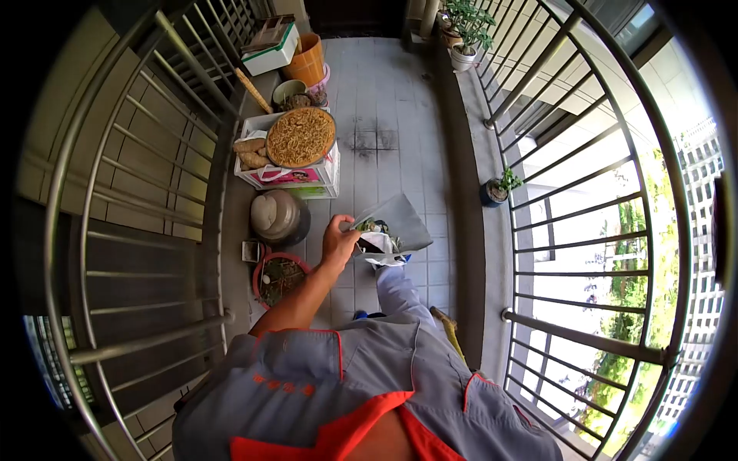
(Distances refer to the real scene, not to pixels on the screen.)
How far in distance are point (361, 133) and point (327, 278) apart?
135.5 cm

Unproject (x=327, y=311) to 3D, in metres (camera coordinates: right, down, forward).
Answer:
(-0.271, 0.485, 1.354)

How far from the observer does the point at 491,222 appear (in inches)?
48.50

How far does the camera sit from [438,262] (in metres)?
1.500

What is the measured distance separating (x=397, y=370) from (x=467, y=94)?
1.705 metres

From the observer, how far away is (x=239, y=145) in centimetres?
95.5

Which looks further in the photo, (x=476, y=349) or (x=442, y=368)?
(x=476, y=349)

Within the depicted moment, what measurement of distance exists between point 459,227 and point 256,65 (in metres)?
1.906

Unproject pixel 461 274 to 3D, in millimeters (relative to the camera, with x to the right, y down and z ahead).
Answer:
(577, 278, 1425)

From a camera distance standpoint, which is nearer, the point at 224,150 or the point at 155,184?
the point at 224,150

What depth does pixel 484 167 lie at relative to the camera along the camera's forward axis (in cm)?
128.4

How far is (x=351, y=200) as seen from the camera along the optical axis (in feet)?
4.945

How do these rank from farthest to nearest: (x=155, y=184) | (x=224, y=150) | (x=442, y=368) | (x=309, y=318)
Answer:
(x=155, y=184), (x=224, y=150), (x=309, y=318), (x=442, y=368)

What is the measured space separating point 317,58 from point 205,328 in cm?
186.8

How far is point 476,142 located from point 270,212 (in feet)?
4.113

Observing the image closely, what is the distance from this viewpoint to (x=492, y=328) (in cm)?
114.6

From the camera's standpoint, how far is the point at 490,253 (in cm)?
121.9

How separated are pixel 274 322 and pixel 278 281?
842 millimetres

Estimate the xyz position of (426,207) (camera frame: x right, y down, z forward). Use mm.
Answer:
(362, -162, 1544)

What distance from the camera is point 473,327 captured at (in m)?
1.301

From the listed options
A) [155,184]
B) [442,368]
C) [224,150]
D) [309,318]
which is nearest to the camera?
[442,368]

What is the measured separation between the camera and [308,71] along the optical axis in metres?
1.296

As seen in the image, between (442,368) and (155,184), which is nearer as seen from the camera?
(442,368)
